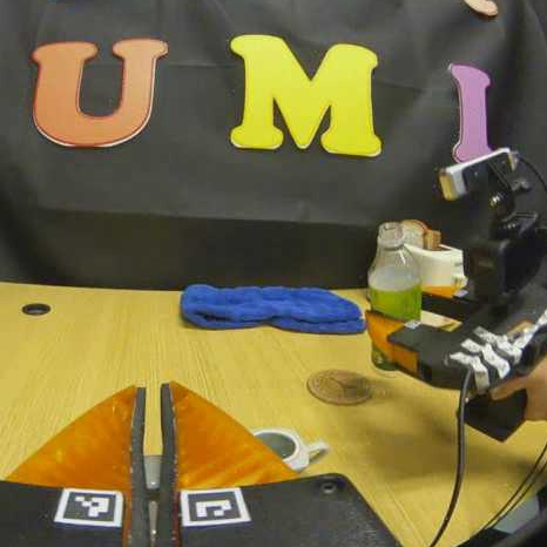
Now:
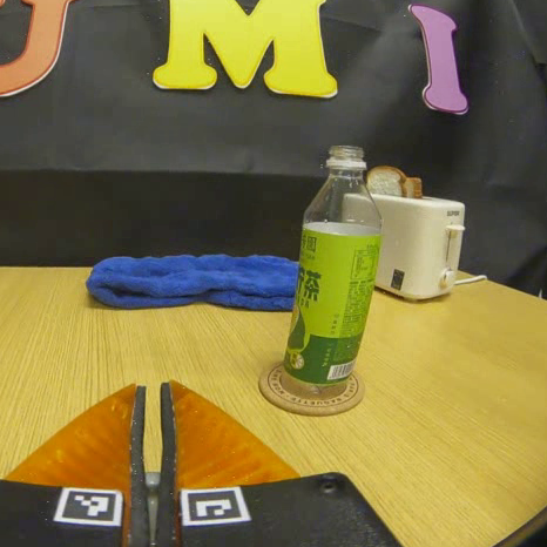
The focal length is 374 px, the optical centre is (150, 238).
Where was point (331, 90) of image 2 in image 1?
[376, 150]
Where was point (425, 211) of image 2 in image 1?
[438, 263]
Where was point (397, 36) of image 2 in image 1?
[436, 95]
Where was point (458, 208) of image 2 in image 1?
[461, 260]
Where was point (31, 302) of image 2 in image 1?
[139, 323]
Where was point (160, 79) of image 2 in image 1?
[236, 138]
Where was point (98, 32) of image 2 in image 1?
[182, 90]
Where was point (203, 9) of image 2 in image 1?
[273, 74]
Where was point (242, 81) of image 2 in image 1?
[303, 142]
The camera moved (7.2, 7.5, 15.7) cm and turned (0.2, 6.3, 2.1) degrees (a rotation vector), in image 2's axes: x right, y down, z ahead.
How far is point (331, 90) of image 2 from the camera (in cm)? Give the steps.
Match in image 1: (376, 150)
Lens distortion: too large to triangulate
Depth ≈ 58.0 cm
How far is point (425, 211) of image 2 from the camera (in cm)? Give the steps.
Match in image 1: (438, 263)
Lens distortion: too large to triangulate
Depth ≈ 39.3 cm
